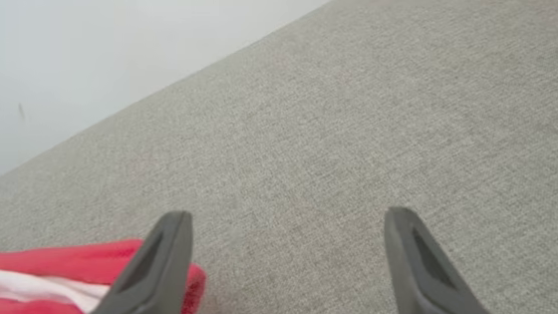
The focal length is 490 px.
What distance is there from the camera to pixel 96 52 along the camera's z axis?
0.57 metres

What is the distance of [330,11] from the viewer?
0.40m

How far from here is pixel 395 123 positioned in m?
0.23

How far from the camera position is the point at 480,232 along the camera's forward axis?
0.525 feet

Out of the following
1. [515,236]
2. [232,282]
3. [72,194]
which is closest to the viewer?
[515,236]

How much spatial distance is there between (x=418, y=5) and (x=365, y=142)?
0.502ft

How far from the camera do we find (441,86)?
9.34 inches

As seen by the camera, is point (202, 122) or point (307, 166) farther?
point (202, 122)

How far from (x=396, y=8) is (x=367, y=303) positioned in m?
0.25

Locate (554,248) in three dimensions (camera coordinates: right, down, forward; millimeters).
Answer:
(87, 29, 145)

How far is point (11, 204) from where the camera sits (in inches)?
12.59

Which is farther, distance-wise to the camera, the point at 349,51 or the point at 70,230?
the point at 349,51

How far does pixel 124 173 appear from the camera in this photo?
290 millimetres

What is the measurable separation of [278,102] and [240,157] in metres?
0.05

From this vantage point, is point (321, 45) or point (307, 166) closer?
point (307, 166)

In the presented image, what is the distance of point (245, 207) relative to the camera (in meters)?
0.22

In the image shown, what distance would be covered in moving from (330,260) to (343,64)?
155 millimetres

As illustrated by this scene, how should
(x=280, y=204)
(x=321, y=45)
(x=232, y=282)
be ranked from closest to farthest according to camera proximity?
(x=232, y=282)
(x=280, y=204)
(x=321, y=45)

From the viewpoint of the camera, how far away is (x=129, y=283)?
89 mm

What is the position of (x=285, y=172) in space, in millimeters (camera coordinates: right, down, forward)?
(4, 7, 226)

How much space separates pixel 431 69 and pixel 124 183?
178 mm

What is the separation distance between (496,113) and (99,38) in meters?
0.48

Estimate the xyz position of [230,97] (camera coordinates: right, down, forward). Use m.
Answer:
(-0.030, -0.038, 0.324)
